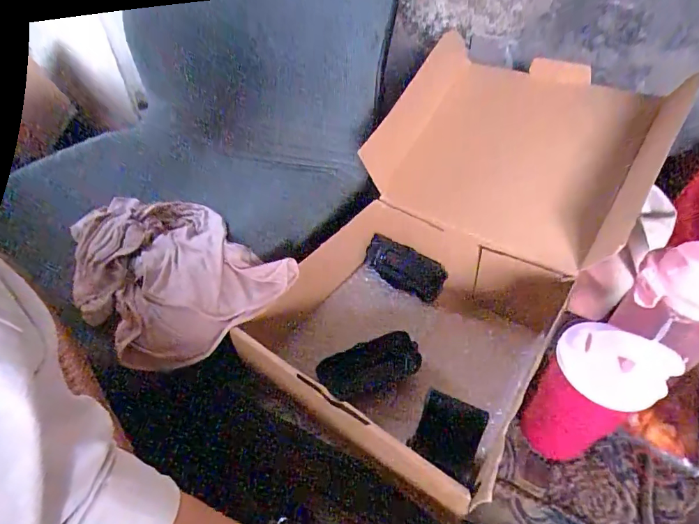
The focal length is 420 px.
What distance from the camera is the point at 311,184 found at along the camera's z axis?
2.047ft

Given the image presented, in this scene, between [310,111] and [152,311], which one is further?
[310,111]

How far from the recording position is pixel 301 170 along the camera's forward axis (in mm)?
603

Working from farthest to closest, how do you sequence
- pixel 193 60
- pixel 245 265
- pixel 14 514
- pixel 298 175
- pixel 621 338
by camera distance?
1. pixel 298 175
2. pixel 193 60
3. pixel 245 265
4. pixel 621 338
5. pixel 14 514

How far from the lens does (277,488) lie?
0.400m

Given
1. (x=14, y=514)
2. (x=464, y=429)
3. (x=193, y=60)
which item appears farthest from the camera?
(x=193, y=60)

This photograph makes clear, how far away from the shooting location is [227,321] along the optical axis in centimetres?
41.1

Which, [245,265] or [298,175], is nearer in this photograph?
[245,265]

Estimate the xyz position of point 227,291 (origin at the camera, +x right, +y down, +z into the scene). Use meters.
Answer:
(-0.125, 0.031, 0.432)

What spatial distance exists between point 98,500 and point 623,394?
365 millimetres

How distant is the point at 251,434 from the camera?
1.316 feet

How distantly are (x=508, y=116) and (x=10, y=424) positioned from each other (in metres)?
0.532

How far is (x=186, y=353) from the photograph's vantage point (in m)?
0.396

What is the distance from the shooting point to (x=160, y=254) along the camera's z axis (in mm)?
452

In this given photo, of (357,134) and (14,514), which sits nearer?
(14,514)

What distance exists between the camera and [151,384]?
388mm

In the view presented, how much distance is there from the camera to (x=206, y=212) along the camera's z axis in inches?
20.96

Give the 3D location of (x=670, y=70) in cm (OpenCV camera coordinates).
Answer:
(51.5, -30.9, 67.4)

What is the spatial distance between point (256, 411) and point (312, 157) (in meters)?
0.339

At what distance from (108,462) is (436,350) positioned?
0.357 metres

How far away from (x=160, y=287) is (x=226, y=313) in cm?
7.0

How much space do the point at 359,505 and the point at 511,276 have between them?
29.6cm

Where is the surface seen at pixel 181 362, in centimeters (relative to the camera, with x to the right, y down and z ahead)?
(-15.8, 9.5, 39.5)
